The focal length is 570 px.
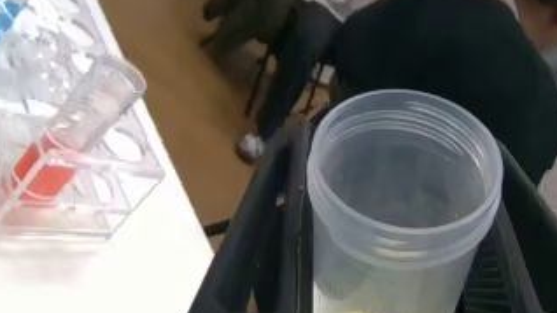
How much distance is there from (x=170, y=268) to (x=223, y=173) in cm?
159.2

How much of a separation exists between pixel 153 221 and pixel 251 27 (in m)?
2.023

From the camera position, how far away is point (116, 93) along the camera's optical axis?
1.074 ft

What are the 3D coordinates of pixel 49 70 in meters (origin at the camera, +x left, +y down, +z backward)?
(0.180, -0.068, -0.476)

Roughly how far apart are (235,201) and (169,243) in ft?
4.948

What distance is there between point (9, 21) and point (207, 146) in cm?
164.3

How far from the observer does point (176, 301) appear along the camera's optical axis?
1.336 ft

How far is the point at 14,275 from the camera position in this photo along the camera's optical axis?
0.341 metres

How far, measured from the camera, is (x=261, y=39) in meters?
2.468

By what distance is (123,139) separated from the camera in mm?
493

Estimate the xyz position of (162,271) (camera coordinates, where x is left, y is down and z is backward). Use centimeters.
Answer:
(8.3, 8.4, -42.0)

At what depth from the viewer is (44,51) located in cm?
49.9

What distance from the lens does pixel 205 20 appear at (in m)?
2.613

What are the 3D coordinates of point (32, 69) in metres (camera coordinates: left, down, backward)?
(0.188, -0.067, -0.461)

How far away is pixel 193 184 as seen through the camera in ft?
6.088

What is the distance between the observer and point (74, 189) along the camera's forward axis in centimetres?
40.9
